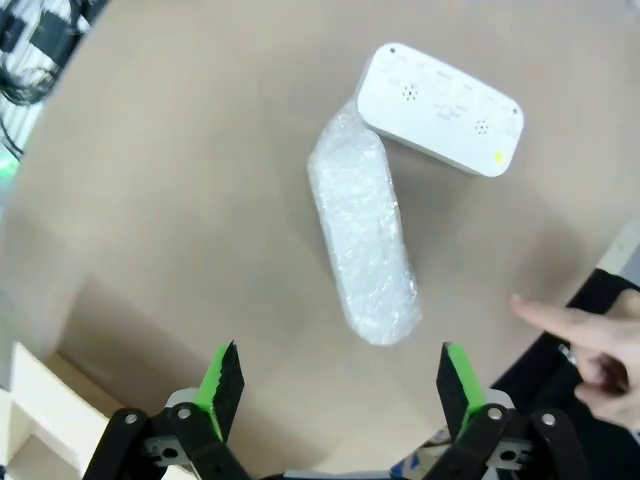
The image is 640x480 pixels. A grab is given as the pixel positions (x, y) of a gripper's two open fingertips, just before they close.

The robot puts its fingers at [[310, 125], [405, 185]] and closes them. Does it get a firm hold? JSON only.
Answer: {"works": true}

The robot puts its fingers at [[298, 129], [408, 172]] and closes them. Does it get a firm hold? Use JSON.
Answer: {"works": true}

